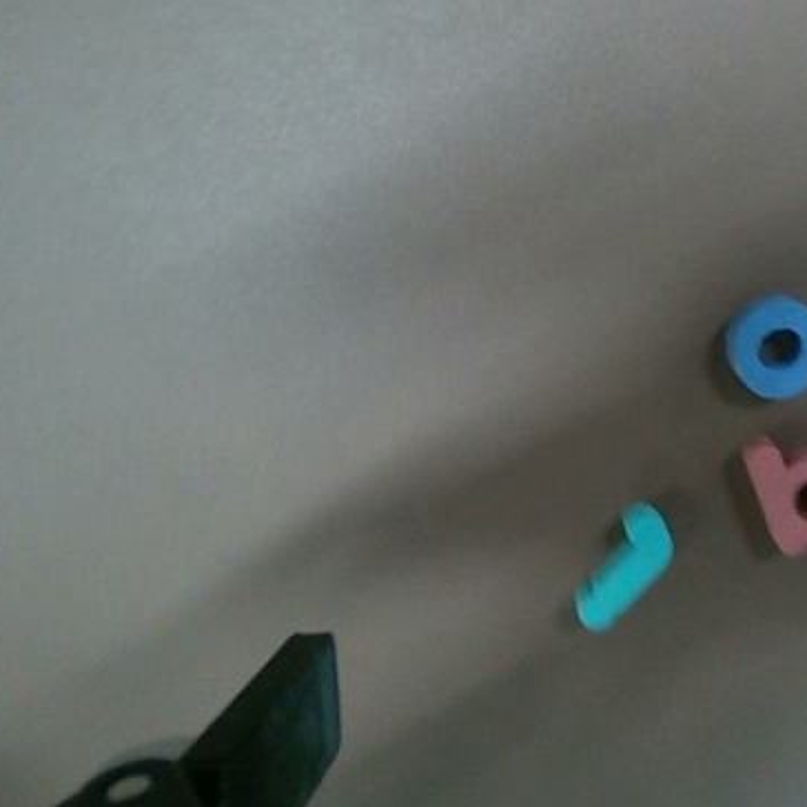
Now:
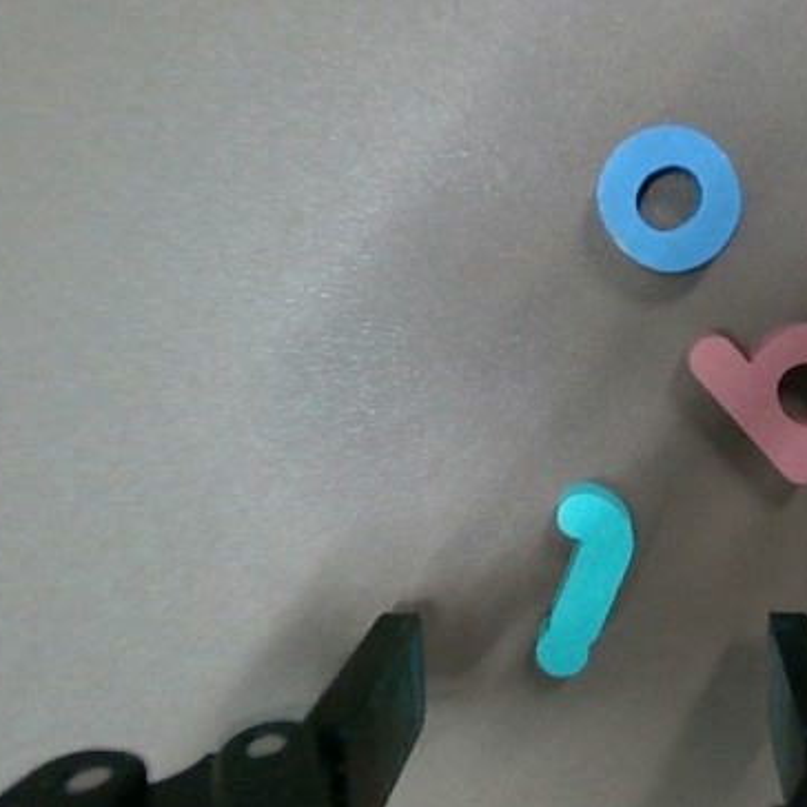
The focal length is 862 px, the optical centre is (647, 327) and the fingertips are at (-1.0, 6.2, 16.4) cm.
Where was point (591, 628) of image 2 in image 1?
[621, 604]
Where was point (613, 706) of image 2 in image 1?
[609, 653]
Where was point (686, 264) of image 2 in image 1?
[773, 395]
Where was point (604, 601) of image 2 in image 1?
[636, 589]
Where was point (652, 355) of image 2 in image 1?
[722, 439]
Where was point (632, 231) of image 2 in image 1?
[748, 363]
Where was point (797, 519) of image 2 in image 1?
[770, 573]
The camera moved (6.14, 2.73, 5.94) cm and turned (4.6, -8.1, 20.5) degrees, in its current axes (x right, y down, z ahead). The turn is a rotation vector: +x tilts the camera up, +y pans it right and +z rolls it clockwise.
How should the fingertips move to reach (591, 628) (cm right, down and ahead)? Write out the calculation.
Same point in image 1: (621, 604)
Lens distortion: small
With the camera's turn undone = (621, 604) rotated by (-4.6, 8.1, -20.5) degrees = (858, 655)
Disparity in x = 858 - 591 = 267 px
Pixels from centre = 858 - 647 = 211 px
Depth = (focal length * move right - pixels from centre * move ahead) / disparity = (862 * 6.14 - 211 * 5.94) / 267 = (5292.68 - 1253.34) / 267 = 4039.34 / 267 = 15.1 cm
Right of the camera = (x - centre x) * depth / focal length = (591 - 647) * 15.1 / 862 = -1.0 cm
Down from the camera = (y - centre y) * depth / focal length = (628 - 327) * 15.1 / 862 = 5.3 cm
Offset = (right, down, depth) - fingertips = (-1.0, 5.3, 15.1) - (-1.0, 6.2, 16.4) = (0.0, -0.9, -1.3) cm
Between the fingers? maybe
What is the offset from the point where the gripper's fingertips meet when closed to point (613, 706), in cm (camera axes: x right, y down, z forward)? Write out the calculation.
Same point in image 1: (609, 653)
Lens distortion: small
With the camera's turn undone = (609, 653) rotated by (-4.6, 8.1, -20.5) degrees = (865, 709)
Disparity in x = 865 - 613 = 252 px
Pixels from centre = 865 - 647 = 218 px
Depth = (focal length * move right - pixels from centre * move ahead) / disparity = (862 * 6.14 - 218 * 5.94) / 252 = (5292.68 - 1294.92) / 252 = 3997.76 / 252 = 15.9 cm
Right of the camera = (x - centre x) * depth / focal length = (613 - 647) * 15.9 / 862 = -0.6 cm
Down from the camera = (y - centre y) * depth / focal length = (706 - 327) * 15.9 / 862 = 7.0 cm
Offset = (right, down, depth) - fingertips = (-0.6, 7.0, 15.9) - (-1.0, 6.2, 16.4) = (0.4, 0.8, -0.5) cm
Between the fingers? yes
